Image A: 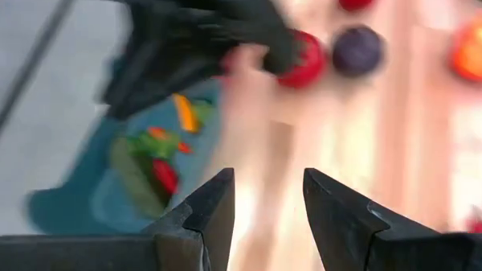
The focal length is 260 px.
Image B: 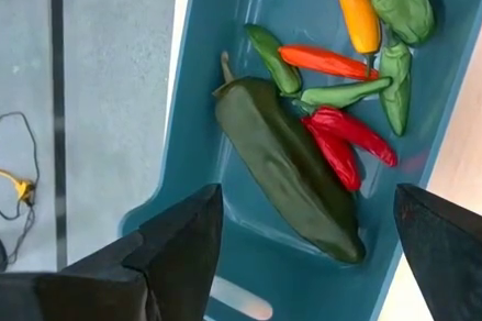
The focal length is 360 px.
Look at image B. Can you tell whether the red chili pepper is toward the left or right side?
right

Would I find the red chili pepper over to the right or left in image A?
left

